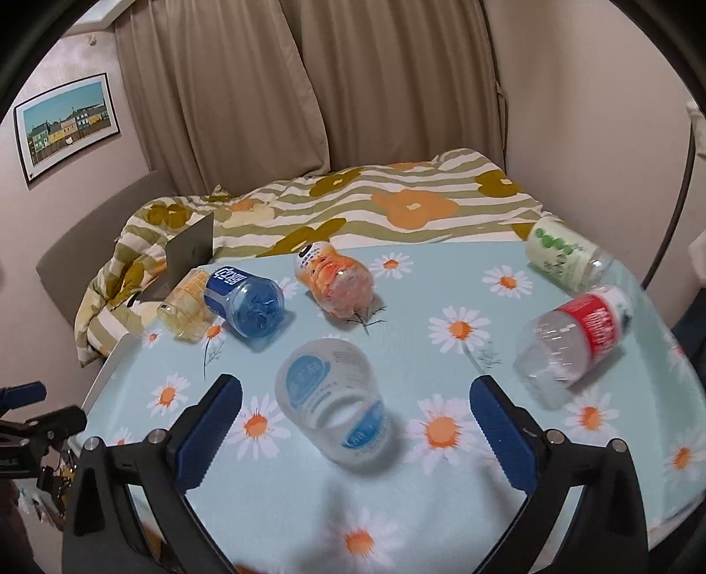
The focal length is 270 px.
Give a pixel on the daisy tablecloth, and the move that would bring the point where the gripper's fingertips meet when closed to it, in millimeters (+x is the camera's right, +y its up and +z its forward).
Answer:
[459, 331], offset (100, 7, 115)

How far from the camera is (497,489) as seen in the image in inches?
5.23

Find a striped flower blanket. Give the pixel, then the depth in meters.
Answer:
(397, 203), 0.876 meters

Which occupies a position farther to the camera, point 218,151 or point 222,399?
point 218,151

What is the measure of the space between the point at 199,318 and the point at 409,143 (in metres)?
1.446

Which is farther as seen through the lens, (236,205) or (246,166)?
(246,166)

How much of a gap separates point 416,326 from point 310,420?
0.497ft

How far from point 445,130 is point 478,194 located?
72.3cm

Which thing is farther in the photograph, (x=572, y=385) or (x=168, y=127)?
(x=168, y=127)

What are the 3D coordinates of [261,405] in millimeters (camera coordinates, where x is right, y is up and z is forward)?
(-84, -95, 224)

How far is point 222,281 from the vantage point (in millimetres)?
275

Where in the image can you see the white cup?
[333,404]

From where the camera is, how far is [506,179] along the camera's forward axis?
868mm

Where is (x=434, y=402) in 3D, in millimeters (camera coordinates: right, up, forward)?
(64, -81, 197)

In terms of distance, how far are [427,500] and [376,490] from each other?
0.120 ft

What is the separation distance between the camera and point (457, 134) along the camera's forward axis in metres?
1.266

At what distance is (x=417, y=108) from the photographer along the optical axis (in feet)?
3.860

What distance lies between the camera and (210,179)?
1.504 metres

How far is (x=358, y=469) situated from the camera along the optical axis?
0.169 m

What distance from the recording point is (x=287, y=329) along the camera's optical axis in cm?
29.0

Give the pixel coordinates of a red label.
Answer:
[594,322]
